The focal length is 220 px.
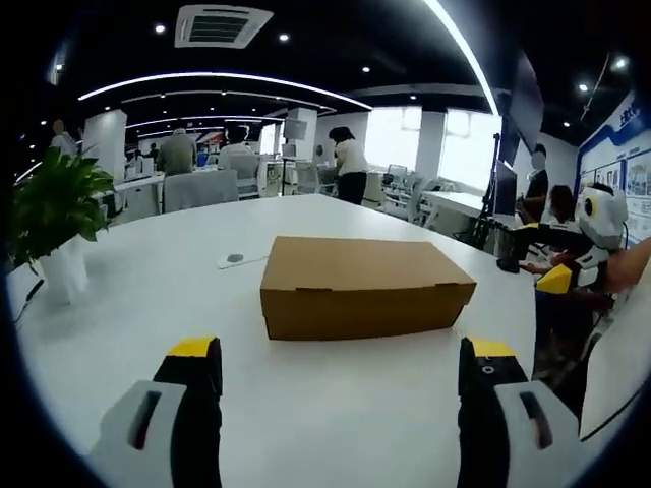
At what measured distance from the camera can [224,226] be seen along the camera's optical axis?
0.639 meters

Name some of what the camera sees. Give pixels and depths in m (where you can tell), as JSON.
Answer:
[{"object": "brown cardboard shoe box", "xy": [361, 285], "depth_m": 0.250}, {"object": "small round disc", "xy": [235, 258], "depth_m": 0.460}, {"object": "white table", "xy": [153, 285]}, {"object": "potted green plant", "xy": [55, 219]}]

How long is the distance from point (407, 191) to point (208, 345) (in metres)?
4.459

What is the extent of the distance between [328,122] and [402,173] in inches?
135.67

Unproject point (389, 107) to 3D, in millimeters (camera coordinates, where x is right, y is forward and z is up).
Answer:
(1402, 4818, 3845)

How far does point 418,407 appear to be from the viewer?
187 millimetres

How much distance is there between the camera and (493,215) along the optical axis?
0.678 metres

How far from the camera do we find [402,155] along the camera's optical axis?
487.7 cm

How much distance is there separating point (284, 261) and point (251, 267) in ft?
0.610

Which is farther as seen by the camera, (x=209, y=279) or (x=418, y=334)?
(x=209, y=279)

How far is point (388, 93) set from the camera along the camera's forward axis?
13.635 feet

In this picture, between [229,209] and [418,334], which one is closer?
[418,334]

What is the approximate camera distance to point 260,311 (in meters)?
0.319

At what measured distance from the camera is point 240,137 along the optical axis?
2.242 m

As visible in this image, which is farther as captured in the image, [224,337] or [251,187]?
[251,187]

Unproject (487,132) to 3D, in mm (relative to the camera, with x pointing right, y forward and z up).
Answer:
(3136, 3186, 2425)

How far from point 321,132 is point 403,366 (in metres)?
7.726

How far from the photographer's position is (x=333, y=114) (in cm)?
620.5
